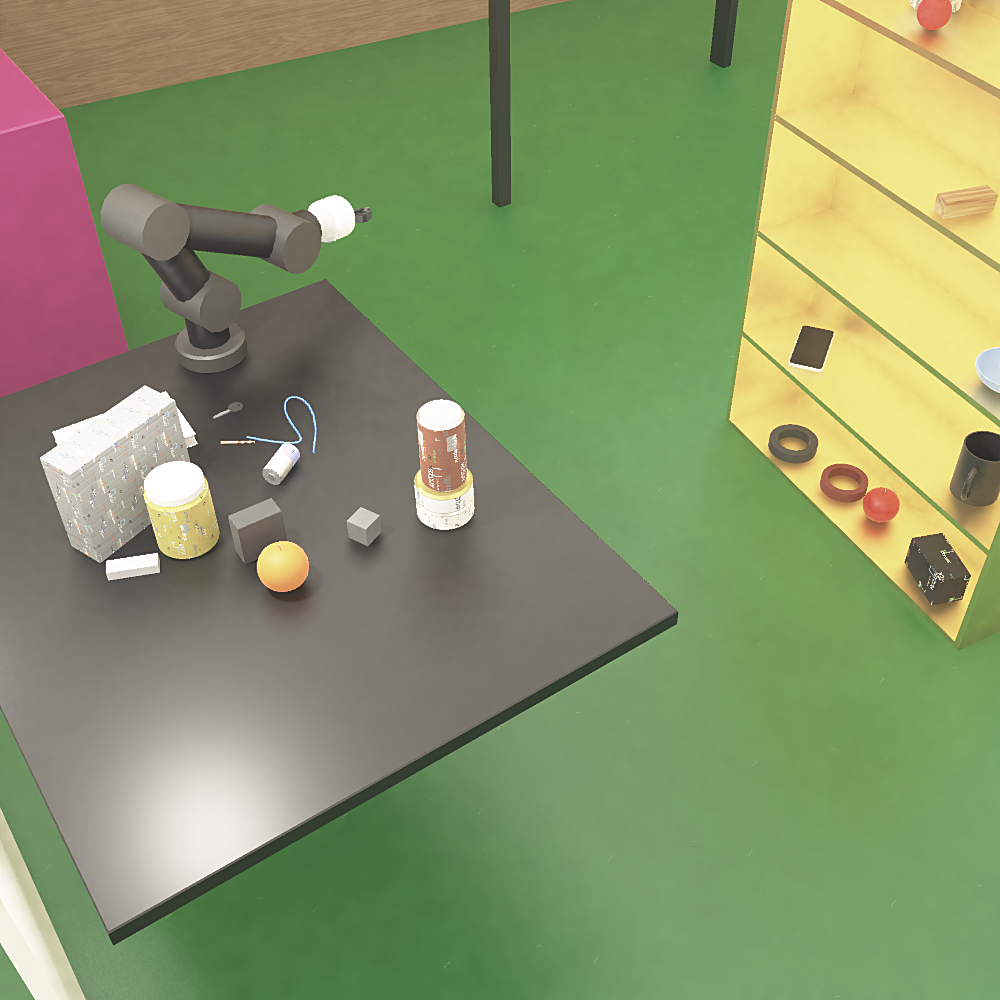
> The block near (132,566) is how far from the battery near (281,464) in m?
0.27 metres.
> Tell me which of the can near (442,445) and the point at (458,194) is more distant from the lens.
The point at (458,194).
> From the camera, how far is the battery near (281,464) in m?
1.85 metres.
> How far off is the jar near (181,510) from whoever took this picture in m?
1.68 metres.
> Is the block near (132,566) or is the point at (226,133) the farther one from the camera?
The point at (226,133).
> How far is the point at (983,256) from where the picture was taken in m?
2.04 metres.
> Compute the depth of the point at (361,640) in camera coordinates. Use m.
1.63 metres.
